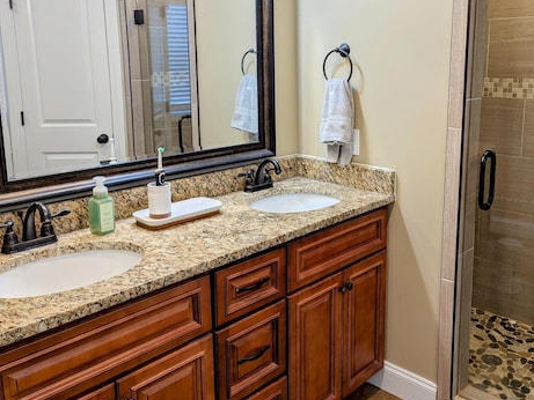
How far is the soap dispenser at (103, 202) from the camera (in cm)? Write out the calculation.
Edges: (99, 176), (102, 235)
True size ~ 19.6 cm
Size in pixels = sqrt((102 - 99)**2 + (235 - 176)**2) = 59 px
Focal length ~ 510 px
Depth = focal length * true size / size in pixels = 510 * 19.6 / 59 = 169.4 cm
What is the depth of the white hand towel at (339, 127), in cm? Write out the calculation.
Edges: (338, 78), (335, 163)
True size ~ 38.1 cm
Size in pixels = sqrt((338 - 335)**2 + (163 - 78)**2) = 85 px
Depth = focal length * true size / size in pixels = 510 * 38.1 / 85 = 228.6 cm
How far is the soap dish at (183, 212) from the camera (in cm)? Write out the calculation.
Edges: (135, 223), (221, 202)
True size ~ 32.6 cm
Size in pixels = sqrt((221 - 135)**2 + (223 - 202)**2) = 89 px
Depth = focal length * true size / size in pixels = 510 * 32.6 / 89 = 186.8 cm
